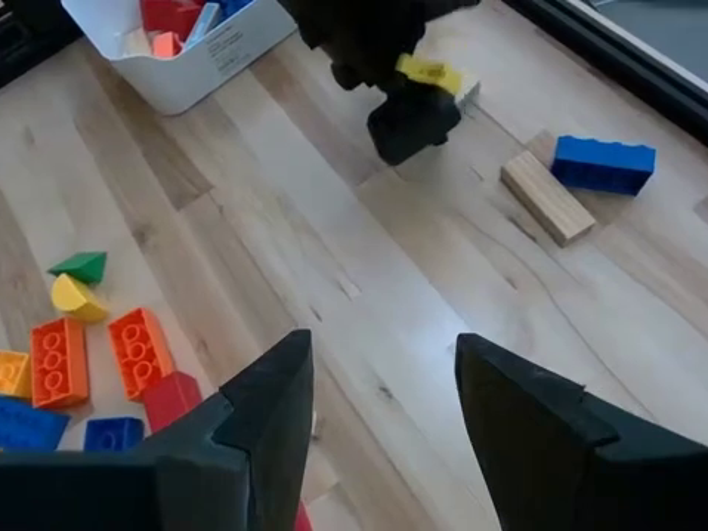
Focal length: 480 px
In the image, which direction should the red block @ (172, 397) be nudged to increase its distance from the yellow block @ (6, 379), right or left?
right
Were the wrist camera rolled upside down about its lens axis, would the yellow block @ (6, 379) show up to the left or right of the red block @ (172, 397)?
right
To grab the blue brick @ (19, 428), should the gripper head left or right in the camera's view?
left
